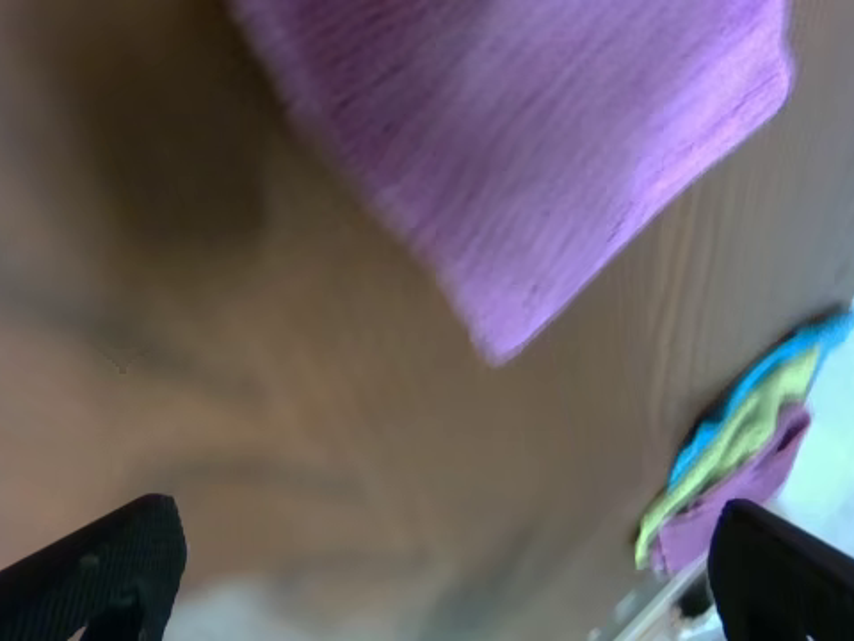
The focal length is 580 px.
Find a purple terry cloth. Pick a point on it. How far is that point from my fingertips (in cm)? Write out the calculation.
Where the fingertips would meet: pixel (435, 526), depth ≈ 9.5 cm
Purple terry cloth: pixel (753, 483), depth ≈ 60.4 cm
Forward = object depth − fingertip depth = 60.4 − 9.5 = 50.9 cm
Right of the fingertips ≈ 33.0 cm
Down from the fingertips ≈ 13.7 cm
Total distance = √(forward² + right² + down²) = √(50.9² + 33.0² + 13.7²) = 62.2 cm
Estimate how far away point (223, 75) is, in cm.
12.1
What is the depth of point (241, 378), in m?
0.170
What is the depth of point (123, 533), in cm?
8.1
